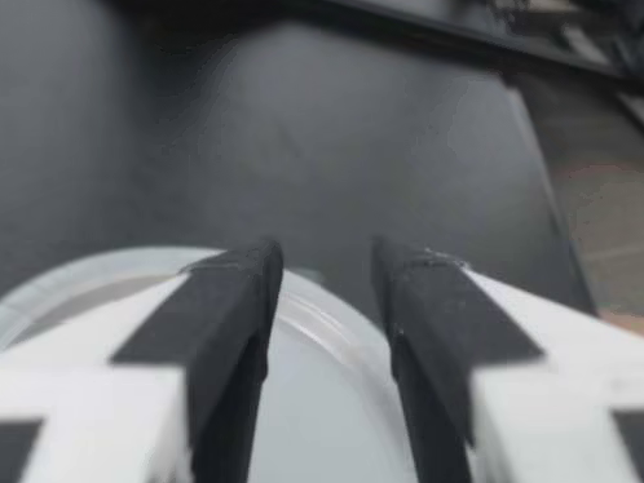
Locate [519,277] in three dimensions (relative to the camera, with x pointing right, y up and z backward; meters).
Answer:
(0.138, -0.025, -0.575)

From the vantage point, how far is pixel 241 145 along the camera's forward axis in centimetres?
58.3

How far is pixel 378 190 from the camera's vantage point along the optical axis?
59.3 cm

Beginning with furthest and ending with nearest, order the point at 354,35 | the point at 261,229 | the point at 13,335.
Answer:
the point at 354,35 > the point at 261,229 > the point at 13,335

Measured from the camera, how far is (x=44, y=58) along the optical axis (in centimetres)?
58.6

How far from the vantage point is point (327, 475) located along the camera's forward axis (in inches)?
16.69

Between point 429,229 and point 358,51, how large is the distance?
20.9 cm

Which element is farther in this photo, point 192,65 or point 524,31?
point 524,31

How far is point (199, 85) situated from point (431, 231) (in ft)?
0.668

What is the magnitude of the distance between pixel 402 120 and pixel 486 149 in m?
0.074

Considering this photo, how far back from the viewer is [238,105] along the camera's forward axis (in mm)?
614

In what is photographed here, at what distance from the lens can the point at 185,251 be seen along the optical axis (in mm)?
495

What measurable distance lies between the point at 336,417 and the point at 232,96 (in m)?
0.277

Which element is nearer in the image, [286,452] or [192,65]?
[286,452]

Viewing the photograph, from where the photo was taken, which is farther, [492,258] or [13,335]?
[492,258]

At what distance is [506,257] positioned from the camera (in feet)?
1.920

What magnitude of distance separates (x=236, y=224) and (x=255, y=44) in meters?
0.208

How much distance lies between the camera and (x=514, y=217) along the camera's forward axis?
24.38 inches

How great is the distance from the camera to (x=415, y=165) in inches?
24.65

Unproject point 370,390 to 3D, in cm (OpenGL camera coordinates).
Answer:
(2.7, -8.4, -46.7)

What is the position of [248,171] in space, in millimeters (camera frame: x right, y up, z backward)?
(-50, 49, -568)

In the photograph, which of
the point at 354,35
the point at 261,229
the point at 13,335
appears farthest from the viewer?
the point at 354,35

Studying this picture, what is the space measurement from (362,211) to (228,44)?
0.194 meters
